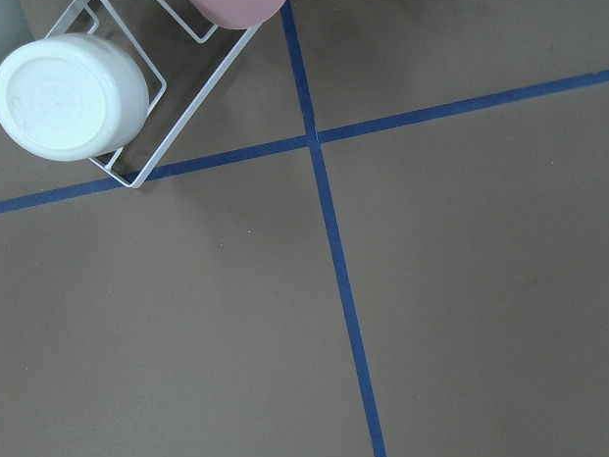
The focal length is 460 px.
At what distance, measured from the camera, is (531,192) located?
0.372m

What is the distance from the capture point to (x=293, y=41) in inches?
14.66

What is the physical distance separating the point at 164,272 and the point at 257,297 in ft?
0.264

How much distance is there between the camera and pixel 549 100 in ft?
1.214

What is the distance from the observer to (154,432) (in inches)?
15.09

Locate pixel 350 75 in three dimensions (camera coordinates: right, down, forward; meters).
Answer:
(0.038, -0.125, 0.373)

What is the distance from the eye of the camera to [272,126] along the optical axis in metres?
0.375

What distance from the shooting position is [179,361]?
0.381 meters

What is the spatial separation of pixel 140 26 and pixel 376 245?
26.3 cm

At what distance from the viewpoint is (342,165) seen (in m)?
0.375

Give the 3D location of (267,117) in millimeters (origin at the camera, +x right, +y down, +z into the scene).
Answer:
(-31, -91, 375)

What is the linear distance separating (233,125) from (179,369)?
20.9 cm

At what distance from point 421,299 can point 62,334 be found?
0.991 feet

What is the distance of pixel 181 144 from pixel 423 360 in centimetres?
26.8

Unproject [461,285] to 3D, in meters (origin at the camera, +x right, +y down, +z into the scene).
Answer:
(0.129, 0.047, 0.375)

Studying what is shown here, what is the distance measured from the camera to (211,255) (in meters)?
0.379

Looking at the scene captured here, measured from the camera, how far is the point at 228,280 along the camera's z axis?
379 millimetres

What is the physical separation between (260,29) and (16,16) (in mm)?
174
